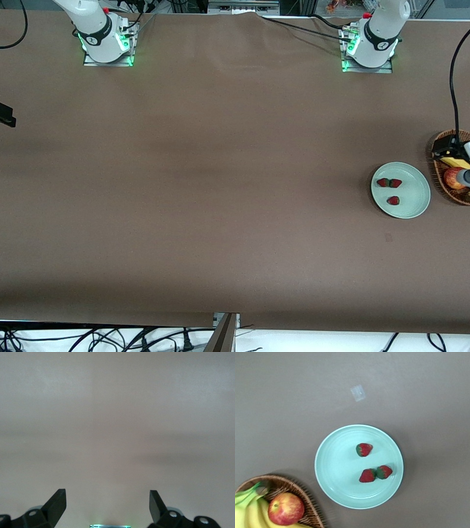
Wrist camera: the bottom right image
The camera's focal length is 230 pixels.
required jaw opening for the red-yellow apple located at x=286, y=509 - 7.9 centimeters
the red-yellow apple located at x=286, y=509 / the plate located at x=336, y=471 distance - 13.8 centimeters
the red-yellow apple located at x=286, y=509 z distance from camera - 50.4 centimeters
